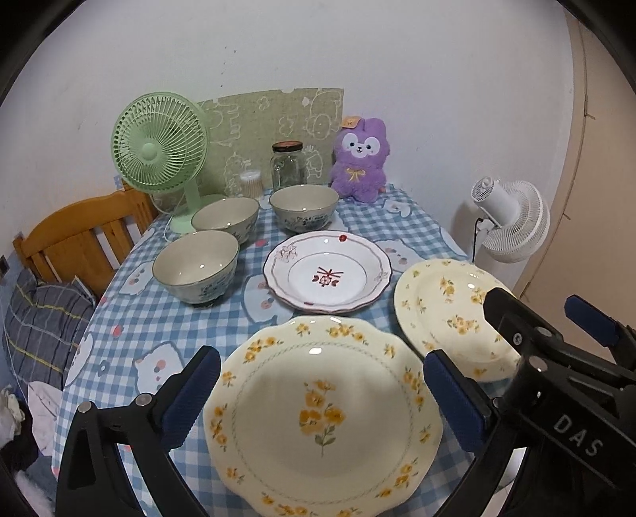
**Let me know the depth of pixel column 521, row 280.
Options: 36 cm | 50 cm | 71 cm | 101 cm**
101 cm

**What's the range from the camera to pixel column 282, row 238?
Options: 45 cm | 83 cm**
45 cm

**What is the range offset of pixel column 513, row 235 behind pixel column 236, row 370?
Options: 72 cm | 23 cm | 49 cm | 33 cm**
33 cm

